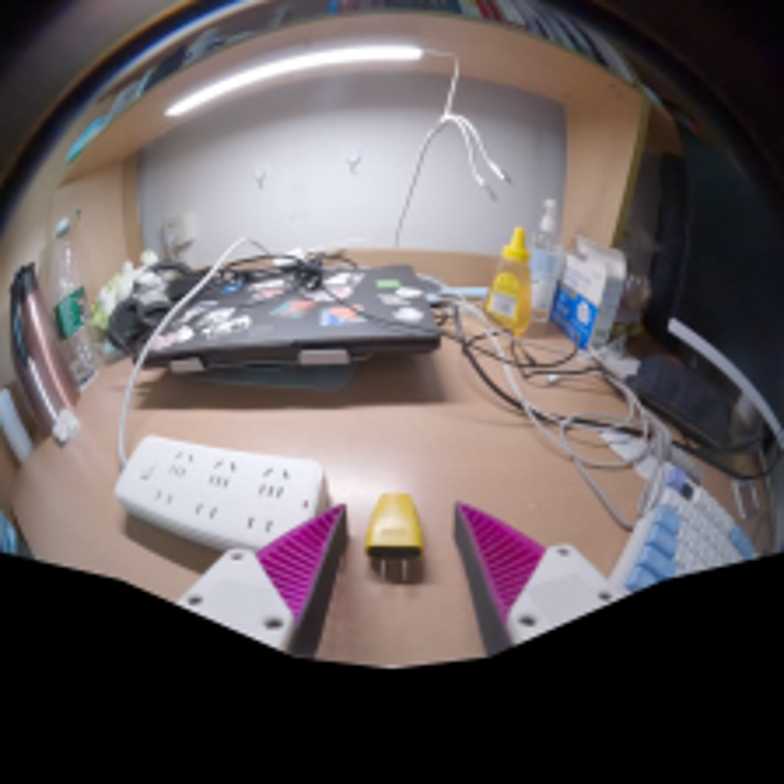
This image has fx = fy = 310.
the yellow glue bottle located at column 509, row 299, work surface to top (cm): 11.3
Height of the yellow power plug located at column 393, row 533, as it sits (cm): 2.9
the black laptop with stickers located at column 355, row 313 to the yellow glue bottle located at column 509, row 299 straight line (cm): 21.0
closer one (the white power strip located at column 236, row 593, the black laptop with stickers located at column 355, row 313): white power strip
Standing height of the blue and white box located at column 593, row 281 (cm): 13.9
